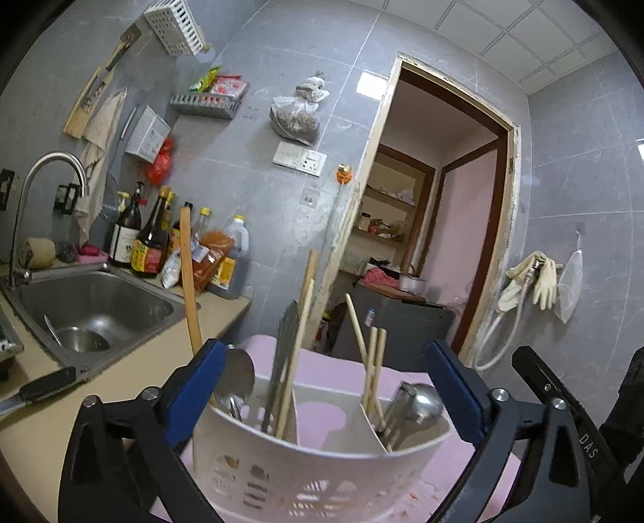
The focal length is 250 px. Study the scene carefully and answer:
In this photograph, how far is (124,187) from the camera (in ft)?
1.89

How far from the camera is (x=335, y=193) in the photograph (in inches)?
31.66

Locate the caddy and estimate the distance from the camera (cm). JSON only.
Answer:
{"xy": [322, 463], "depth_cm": 10.2}

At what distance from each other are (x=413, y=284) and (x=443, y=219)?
67.6 centimetres

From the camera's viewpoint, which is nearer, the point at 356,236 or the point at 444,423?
the point at 444,423

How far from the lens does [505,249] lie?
0.88m

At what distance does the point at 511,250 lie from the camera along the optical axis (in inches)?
34.68

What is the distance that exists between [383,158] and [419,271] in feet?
3.57

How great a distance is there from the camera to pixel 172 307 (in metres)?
0.50

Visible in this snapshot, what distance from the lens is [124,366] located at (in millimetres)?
228

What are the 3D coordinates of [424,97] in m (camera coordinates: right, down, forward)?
(0.760, -1.312, 1.411)

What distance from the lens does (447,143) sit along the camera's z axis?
1.85 meters

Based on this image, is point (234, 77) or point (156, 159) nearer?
point (156, 159)

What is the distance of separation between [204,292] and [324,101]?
78.5cm

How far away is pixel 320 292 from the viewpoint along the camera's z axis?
0.83m

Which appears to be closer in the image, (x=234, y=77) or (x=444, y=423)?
(x=444, y=423)

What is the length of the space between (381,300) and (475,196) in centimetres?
99.8

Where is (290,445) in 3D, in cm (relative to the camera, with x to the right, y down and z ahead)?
(-1.7, 8.8, 10.2)
